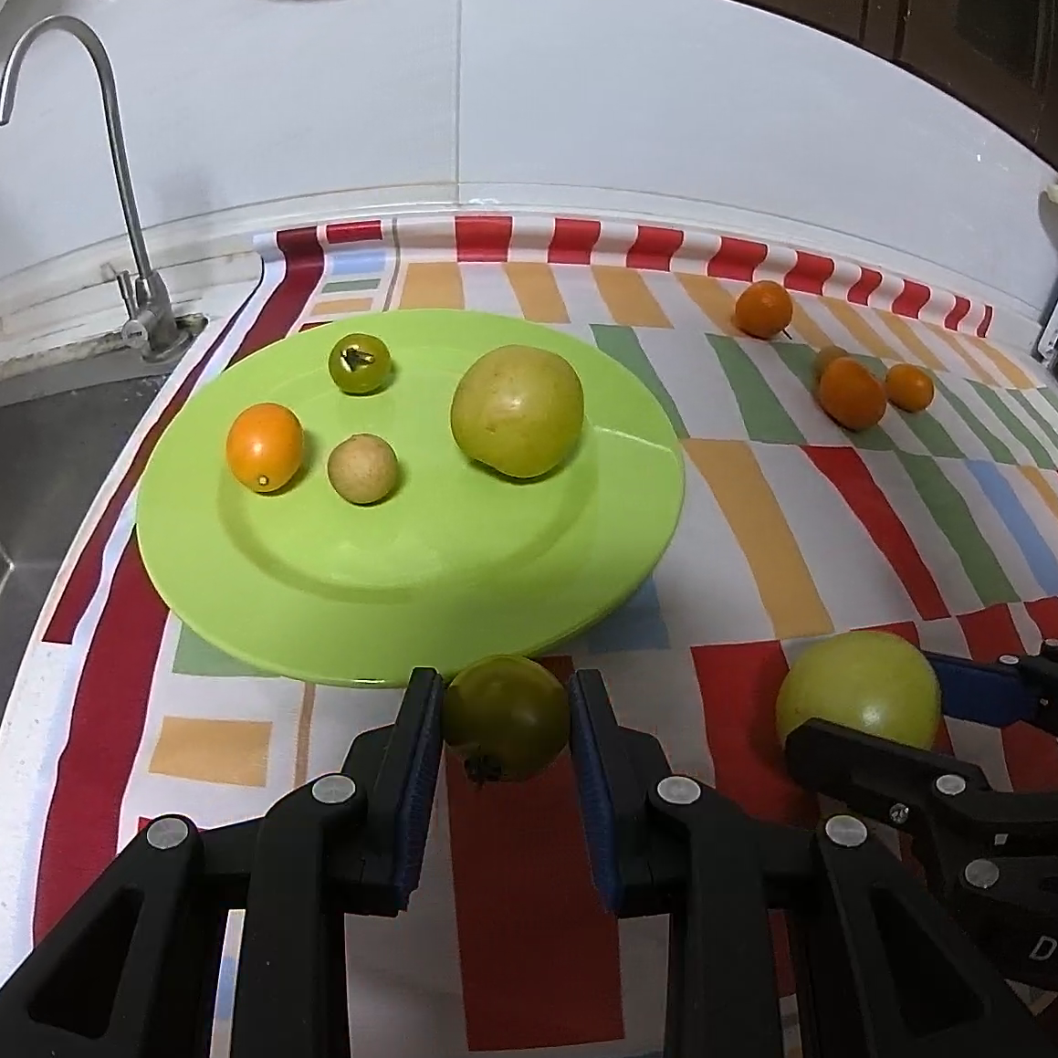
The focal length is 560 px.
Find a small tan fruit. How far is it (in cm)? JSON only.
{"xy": [361, 464], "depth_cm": 19.5}
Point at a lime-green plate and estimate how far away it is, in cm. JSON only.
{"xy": [473, 562], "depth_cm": 19.1}
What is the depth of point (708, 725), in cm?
15.8
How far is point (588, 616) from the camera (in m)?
0.16
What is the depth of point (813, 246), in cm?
39.5
